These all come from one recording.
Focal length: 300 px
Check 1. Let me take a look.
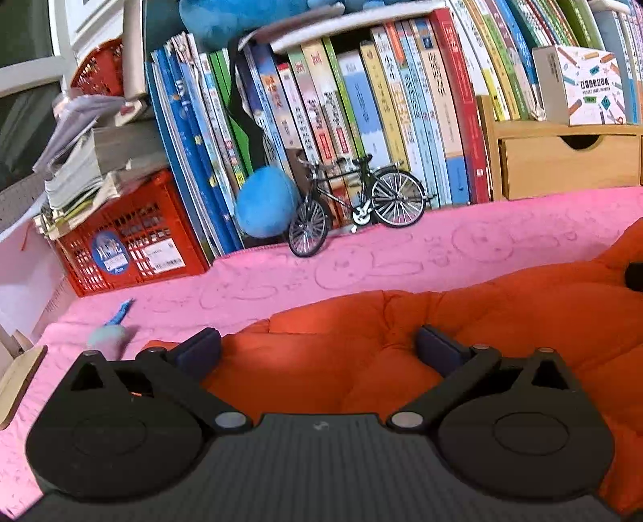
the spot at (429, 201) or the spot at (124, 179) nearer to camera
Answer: the spot at (124, 179)
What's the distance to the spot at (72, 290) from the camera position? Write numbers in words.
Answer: forty-five centimetres
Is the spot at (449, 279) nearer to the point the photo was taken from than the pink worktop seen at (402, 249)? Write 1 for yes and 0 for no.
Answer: 1
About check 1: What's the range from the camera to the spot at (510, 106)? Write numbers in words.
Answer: twenty-eight centimetres
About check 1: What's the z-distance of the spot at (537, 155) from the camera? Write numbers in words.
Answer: twenty-five centimetres
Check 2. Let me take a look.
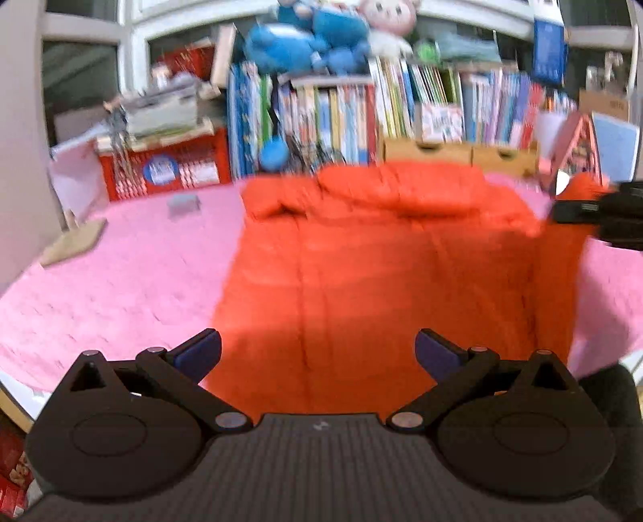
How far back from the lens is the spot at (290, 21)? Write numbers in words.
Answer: fifty-five centimetres
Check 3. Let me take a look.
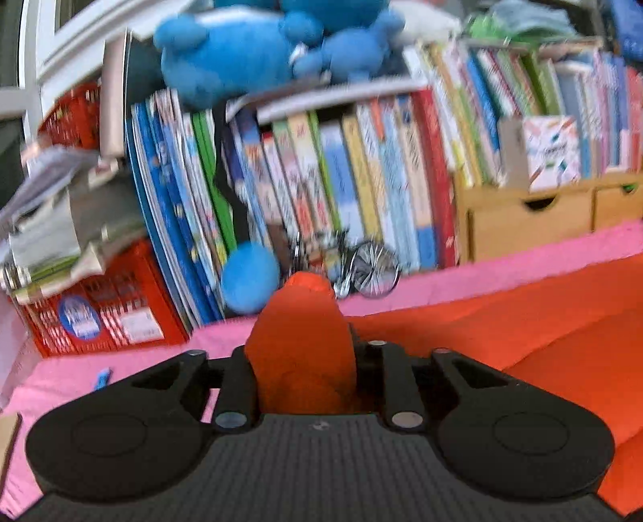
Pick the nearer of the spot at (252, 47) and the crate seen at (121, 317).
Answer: the spot at (252, 47)
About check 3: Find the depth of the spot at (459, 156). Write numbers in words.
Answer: thirty-six centimetres
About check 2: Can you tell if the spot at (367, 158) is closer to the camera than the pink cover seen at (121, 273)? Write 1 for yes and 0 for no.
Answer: 0
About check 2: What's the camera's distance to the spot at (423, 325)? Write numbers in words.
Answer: twenty-two centimetres
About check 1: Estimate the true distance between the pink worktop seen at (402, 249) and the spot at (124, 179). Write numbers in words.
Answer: twenty-nine centimetres
